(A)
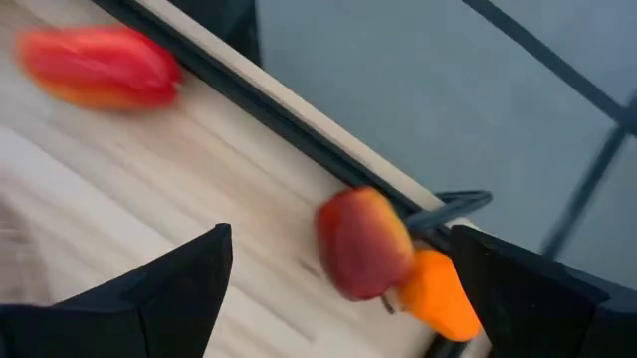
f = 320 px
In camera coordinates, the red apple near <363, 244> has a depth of 0.23 m.
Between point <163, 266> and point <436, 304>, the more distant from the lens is point <436, 304>.
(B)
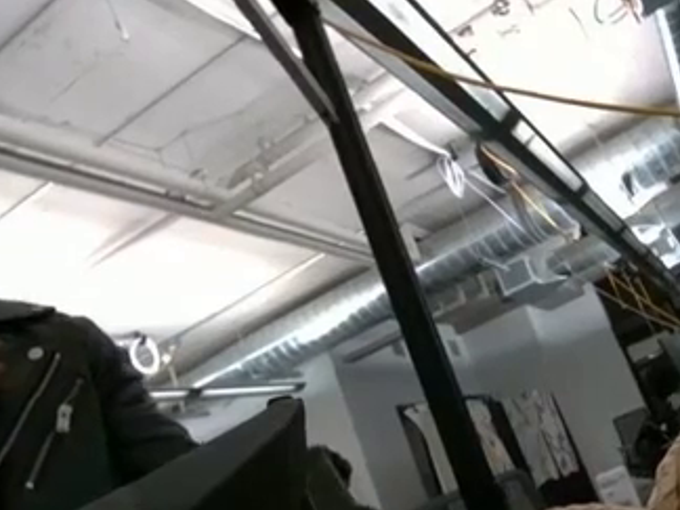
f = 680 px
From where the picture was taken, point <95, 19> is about 2.93 m away.
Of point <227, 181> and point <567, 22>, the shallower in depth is point <567, 22>.
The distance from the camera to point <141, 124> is 3.51 m.
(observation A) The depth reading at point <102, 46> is 0.24 m.
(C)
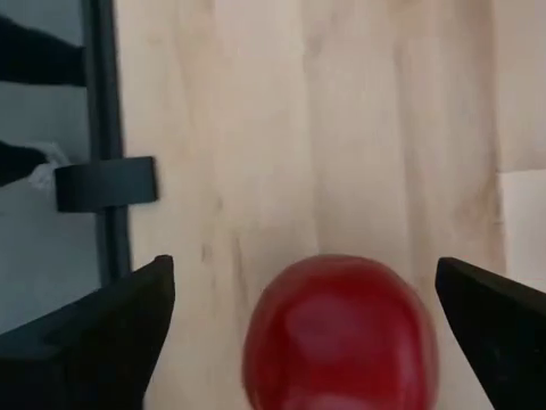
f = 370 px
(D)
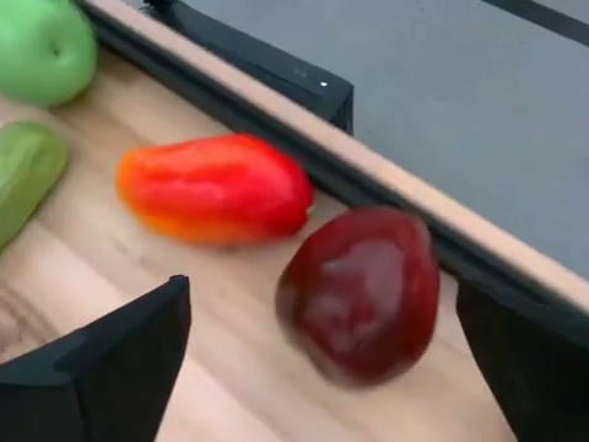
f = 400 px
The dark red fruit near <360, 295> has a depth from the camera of 0.18 m.
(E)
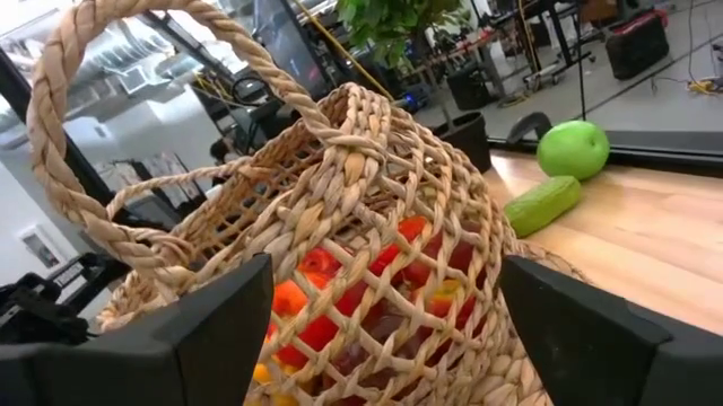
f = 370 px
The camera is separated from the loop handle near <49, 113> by 0.12 m.
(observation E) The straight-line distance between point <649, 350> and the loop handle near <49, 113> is 0.17 m.
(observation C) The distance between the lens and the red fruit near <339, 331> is 0.13 m.
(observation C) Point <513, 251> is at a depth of 0.18 m.
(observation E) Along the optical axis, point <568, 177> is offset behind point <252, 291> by 0.37 m.
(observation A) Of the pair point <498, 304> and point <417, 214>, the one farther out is point <417, 214>.
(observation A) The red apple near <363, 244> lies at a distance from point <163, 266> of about 0.18 m.
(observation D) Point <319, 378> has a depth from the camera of 0.23 m.
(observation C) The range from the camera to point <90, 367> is 0.06 m.
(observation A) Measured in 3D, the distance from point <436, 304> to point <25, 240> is 0.34 m.
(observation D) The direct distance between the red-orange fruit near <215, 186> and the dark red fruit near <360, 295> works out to 0.10 m.
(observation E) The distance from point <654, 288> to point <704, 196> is 0.15 m.
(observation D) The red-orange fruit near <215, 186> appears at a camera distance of 0.22 m.
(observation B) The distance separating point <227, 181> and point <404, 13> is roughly 2.19 m.
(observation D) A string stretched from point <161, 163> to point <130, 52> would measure 0.13 m.
